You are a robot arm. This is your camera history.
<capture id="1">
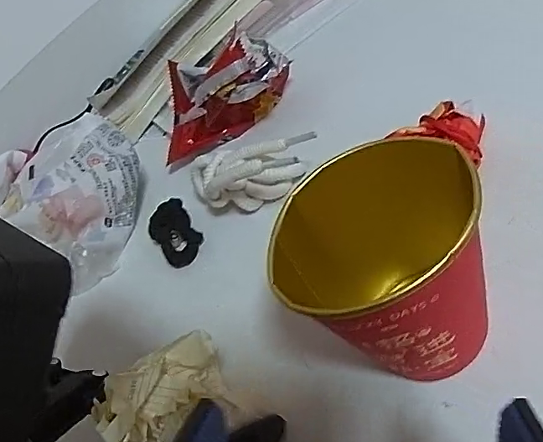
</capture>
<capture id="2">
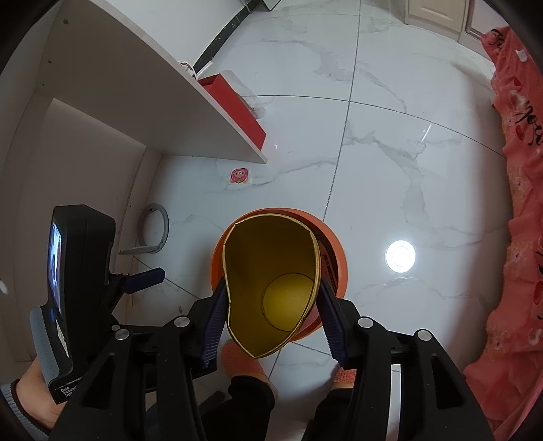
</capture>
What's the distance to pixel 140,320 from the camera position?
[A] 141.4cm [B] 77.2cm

[B]

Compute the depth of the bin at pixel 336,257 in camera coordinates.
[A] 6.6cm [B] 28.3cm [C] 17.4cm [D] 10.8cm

[B]

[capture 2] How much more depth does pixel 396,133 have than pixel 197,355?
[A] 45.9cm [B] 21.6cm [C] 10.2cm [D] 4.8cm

[A]

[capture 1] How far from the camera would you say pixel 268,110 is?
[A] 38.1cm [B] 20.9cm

[A]

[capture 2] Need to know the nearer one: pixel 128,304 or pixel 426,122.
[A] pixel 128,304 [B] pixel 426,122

[B]

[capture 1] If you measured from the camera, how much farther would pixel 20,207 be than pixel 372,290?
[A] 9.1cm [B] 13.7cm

[B]

